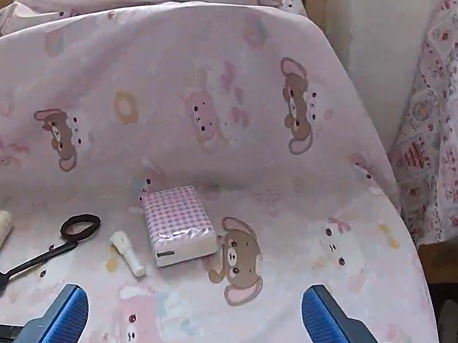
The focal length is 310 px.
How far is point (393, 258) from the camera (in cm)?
24.1
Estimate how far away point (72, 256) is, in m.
0.268
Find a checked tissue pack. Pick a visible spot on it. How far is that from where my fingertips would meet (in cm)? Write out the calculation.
Where the fingertips would meet: pixel (198, 289), depth ~ 12.9 cm
Checked tissue pack: pixel (178, 225), depth ~ 25.4 cm
Ahead = object depth - fingertip depth = 25.4 - 12.9 = 12.5 cm
Right of the fingertips ~ -1.5 cm
Down from the fingertips ~ -1.9 cm
Distance = sqrt(ahead**2 + right**2 + down**2) = sqrt(12.5**2 + (-1.5)**2 + (-1.9)**2) = 12.7 cm
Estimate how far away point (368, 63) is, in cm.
35.1
